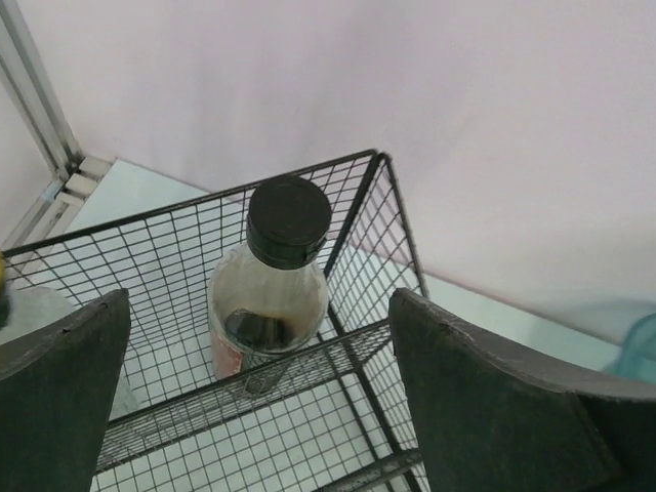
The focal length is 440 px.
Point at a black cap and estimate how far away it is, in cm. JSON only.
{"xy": [288, 204], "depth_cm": 16.4}
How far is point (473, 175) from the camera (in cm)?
35.1
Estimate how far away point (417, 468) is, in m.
0.356
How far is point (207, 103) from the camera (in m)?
0.394
